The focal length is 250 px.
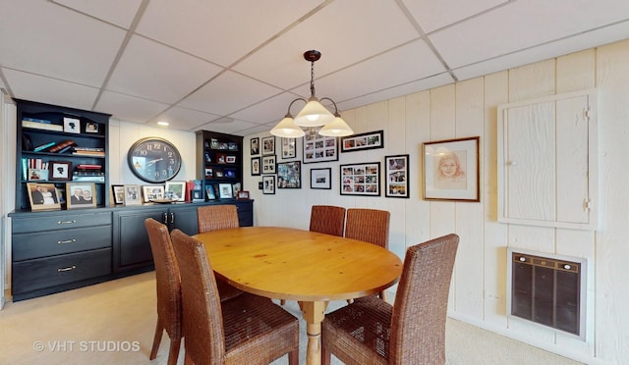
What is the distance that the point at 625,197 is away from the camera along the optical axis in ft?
5.21

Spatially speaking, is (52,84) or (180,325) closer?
(180,325)

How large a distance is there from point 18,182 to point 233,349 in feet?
11.4

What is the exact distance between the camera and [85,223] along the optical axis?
2883 millimetres

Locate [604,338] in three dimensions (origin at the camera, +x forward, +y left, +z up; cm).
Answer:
(164, -192, -104)

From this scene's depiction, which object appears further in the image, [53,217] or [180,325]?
[53,217]

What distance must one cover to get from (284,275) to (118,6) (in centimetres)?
163

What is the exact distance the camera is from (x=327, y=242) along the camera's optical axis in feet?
6.59

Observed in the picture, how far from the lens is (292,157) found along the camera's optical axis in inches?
149

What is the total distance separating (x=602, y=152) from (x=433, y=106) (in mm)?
1193

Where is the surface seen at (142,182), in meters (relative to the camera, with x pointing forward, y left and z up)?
(3.80, 2.63, 0.01)

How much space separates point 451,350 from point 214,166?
414 cm

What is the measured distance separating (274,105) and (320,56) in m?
1.20

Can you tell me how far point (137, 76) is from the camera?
2.07 m

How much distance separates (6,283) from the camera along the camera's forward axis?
9.06 ft

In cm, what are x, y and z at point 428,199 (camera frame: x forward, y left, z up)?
(244, -112, -17)

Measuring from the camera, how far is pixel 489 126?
2.09m

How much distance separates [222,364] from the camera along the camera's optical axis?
1116mm

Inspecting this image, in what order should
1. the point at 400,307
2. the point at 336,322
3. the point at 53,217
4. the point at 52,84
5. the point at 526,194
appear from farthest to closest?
1. the point at 53,217
2. the point at 52,84
3. the point at 526,194
4. the point at 336,322
5. the point at 400,307

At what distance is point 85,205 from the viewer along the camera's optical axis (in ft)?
10.1

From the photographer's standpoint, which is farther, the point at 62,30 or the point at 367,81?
the point at 367,81

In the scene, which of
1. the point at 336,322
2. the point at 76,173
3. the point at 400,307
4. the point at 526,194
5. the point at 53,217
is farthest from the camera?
the point at 76,173

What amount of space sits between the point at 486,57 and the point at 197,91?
2.48 meters
